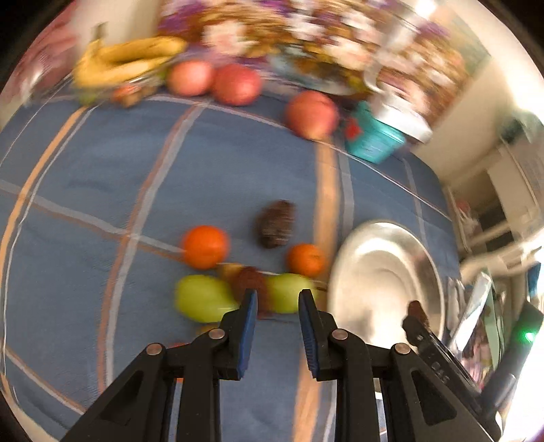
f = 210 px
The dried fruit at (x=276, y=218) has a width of 37 millimeters.
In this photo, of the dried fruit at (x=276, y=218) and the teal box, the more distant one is the teal box.
